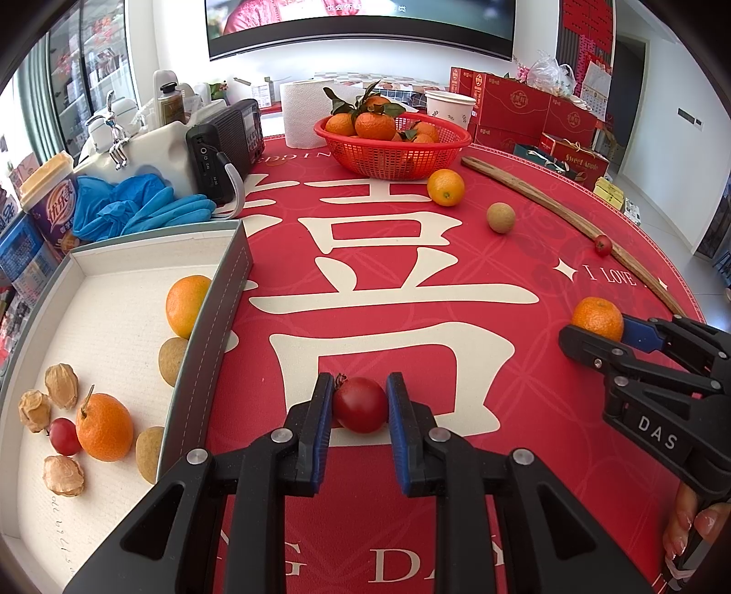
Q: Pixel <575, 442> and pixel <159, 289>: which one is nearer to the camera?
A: pixel <575, 442>
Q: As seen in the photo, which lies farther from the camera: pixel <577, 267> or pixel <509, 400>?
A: pixel <577, 267>
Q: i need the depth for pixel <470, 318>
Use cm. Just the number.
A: 15.2
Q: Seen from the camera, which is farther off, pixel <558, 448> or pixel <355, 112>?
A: pixel <355, 112>
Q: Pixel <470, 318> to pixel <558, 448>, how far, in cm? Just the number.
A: 8.9
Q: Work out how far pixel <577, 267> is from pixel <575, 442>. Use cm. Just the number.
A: 15.2
